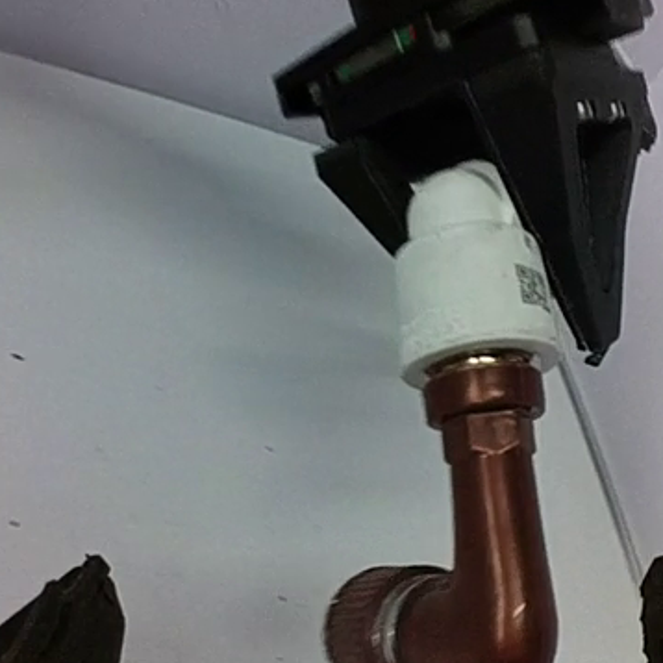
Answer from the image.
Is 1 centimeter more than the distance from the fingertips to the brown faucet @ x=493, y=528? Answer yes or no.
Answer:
No
